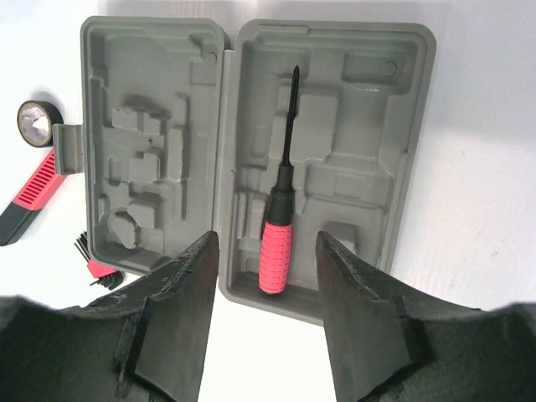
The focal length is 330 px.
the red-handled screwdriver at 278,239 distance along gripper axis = 4.3 centimetres
